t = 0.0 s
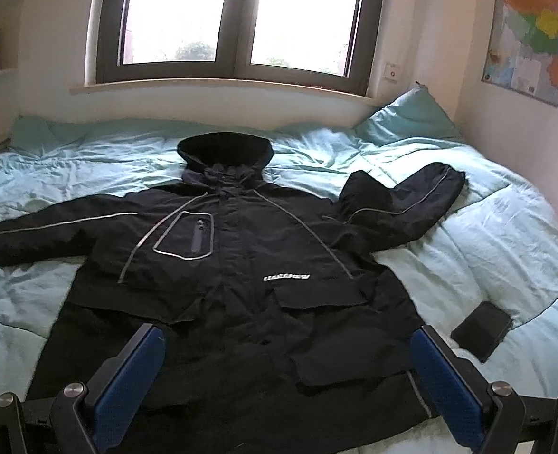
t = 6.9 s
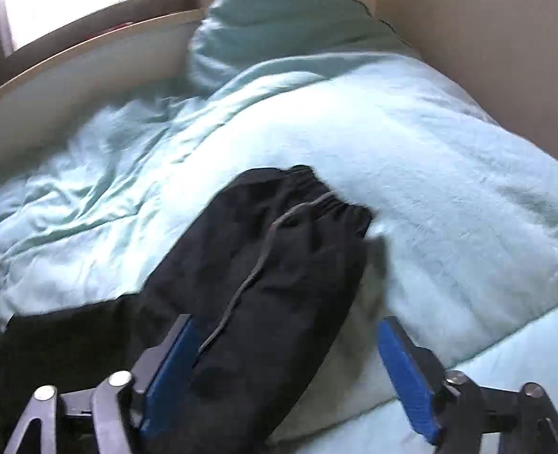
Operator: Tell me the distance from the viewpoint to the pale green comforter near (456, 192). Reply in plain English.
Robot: The pale green comforter near (456, 192) lies at roughly 13.3 cm from the camera.
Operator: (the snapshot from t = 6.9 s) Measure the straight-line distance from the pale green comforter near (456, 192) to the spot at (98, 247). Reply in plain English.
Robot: The spot at (98, 247) lies at a distance from the pale green comforter near (456, 192) of about 38.8 cm.
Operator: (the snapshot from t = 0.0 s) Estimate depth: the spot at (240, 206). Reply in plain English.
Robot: The spot at (240, 206) sits 62.6 cm from the camera.
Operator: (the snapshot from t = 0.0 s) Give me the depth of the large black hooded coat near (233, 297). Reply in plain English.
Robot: Measured from the camera, the large black hooded coat near (233, 297) is 39.7 cm away.
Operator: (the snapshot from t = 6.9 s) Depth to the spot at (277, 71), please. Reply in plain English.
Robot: Relative to the camera, the spot at (277, 71) sits at a depth of 33.5 cm.
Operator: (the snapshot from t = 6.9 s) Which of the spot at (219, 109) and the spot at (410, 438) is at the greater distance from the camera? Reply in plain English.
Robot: Of the spot at (219, 109) and the spot at (410, 438), the camera is farther from the spot at (219, 109).
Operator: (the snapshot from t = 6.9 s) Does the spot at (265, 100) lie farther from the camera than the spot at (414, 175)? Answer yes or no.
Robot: Yes
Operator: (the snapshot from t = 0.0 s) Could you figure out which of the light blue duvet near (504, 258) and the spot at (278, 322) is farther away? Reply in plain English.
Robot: Of the two, the light blue duvet near (504, 258) and the spot at (278, 322), the farther is the light blue duvet near (504, 258).
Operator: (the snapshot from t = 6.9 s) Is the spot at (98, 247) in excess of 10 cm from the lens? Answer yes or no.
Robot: Yes
